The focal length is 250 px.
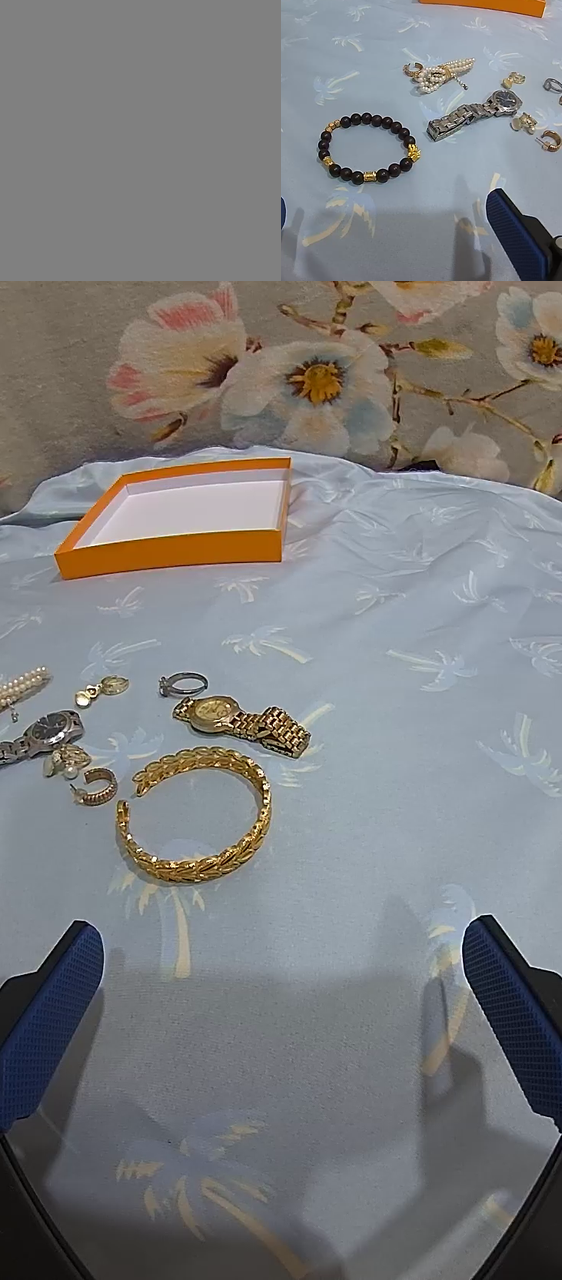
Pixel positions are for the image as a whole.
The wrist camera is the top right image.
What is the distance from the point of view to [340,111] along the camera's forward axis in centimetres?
18.8

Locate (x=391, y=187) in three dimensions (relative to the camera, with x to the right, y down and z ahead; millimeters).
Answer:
(-18, 29, 147)

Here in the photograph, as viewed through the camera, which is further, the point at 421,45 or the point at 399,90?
the point at 421,45

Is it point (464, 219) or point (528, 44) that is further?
point (528, 44)

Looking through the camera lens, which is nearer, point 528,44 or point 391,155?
point 391,155

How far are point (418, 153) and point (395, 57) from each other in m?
0.12

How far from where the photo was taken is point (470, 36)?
0.902ft

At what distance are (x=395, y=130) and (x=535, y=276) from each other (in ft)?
0.43

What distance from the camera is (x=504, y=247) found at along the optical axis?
0.321 ft

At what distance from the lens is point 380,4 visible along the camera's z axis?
1.127 ft

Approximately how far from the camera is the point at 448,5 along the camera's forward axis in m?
0.34

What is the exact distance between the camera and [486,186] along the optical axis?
148 millimetres

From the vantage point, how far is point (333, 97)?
0.20 metres

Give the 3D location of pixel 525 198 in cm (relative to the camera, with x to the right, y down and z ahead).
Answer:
(6.6, 3.7, 14.2)

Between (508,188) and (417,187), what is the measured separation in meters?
0.06

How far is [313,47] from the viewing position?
0.26 m

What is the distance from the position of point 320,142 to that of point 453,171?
9.1 centimetres
